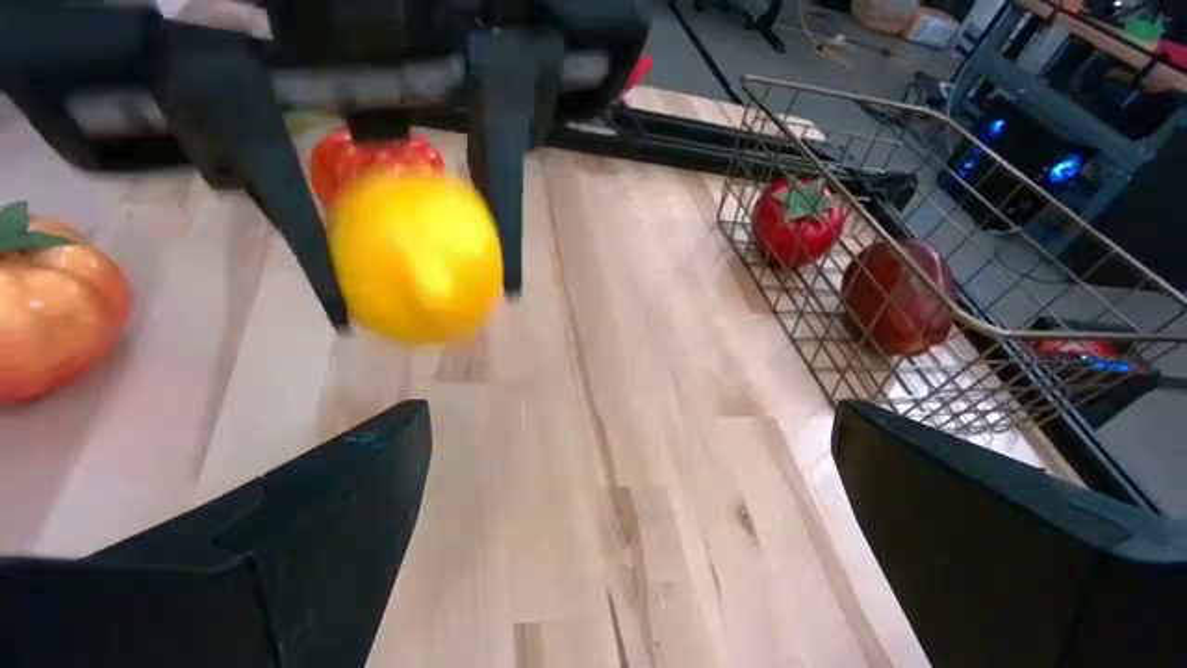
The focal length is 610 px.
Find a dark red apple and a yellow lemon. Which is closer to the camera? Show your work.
Dark red apple: at (896, 312), depth: about 42.6 cm
Yellow lemon: at (414, 238), depth: about 15.9 cm
Depths: 15.9 < 42.6
Closer to the camera: yellow lemon
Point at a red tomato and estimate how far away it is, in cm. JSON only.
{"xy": [340, 158], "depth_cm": 36.3}
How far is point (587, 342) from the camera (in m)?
0.38
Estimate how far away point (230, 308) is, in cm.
32.6
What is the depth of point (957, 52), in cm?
504.0
